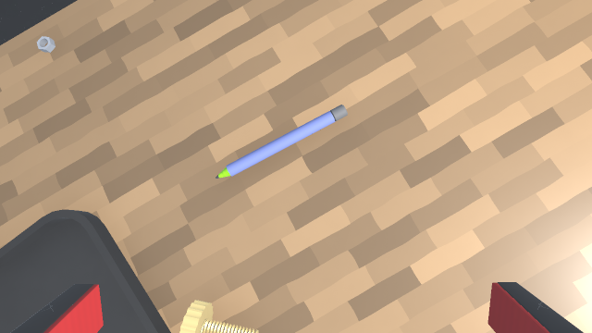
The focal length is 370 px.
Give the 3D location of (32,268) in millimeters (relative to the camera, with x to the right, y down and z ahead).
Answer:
(-227, 88, 323)

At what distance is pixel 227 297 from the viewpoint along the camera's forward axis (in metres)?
0.305

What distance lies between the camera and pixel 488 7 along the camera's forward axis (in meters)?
0.323

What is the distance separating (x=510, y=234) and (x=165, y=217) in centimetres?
28.1

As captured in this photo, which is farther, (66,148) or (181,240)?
(66,148)

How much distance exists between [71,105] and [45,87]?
34mm

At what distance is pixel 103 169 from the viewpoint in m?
0.335

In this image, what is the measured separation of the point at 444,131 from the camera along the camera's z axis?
309mm

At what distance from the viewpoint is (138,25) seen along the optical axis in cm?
35.7

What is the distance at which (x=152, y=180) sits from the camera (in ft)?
1.078

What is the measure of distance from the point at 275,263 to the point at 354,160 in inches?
4.22

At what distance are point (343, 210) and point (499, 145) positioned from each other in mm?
137

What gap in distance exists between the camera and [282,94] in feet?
1.081

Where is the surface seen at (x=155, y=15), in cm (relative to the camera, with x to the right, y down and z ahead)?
(-13.3, -14.4, 35.6)

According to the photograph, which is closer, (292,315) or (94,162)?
(292,315)

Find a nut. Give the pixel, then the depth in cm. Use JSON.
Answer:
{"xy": [43, 43], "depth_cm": 36.1}

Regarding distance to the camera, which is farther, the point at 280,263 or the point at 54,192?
the point at 54,192

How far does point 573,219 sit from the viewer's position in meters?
0.288

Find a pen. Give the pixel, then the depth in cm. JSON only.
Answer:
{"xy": [284, 141], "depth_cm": 31.1}
